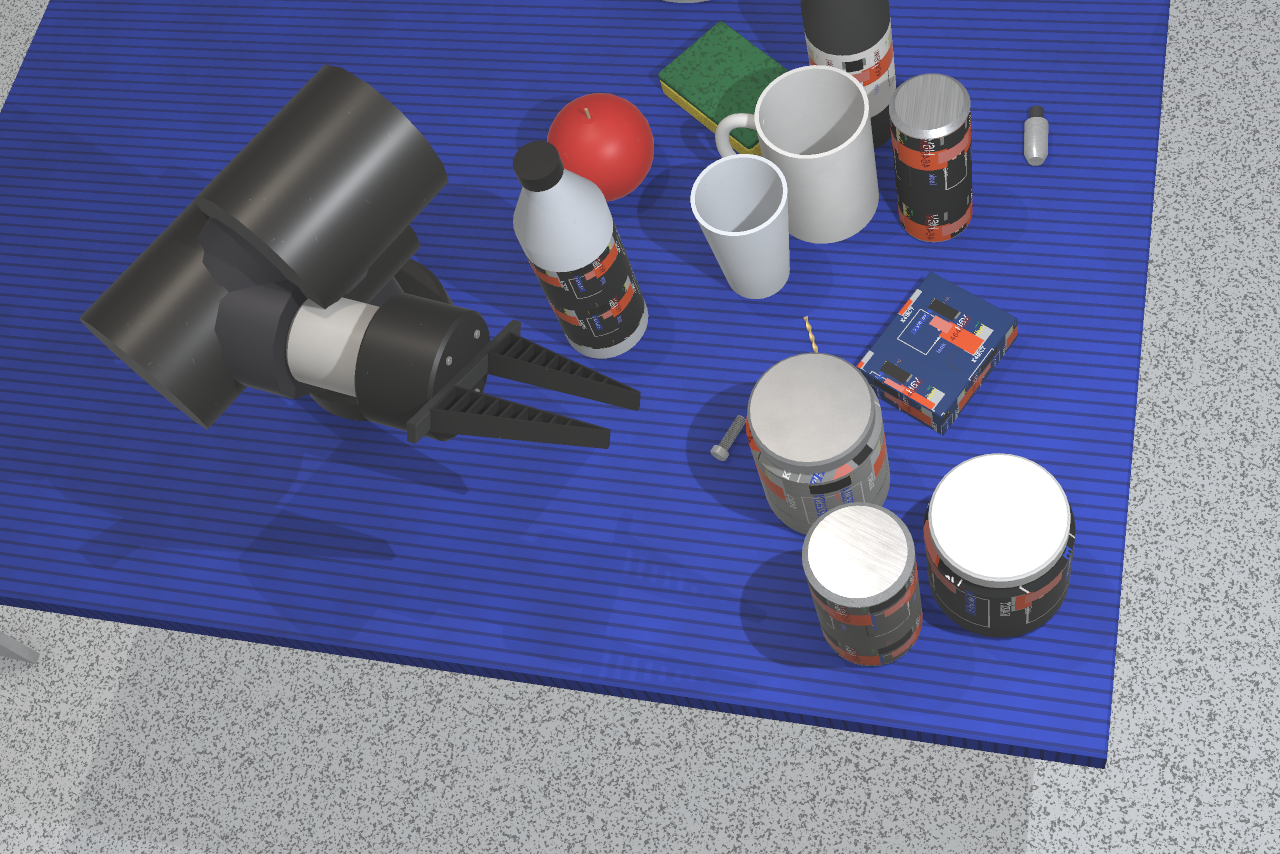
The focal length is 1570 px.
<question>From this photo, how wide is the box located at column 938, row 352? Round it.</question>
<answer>3 inches.</answer>
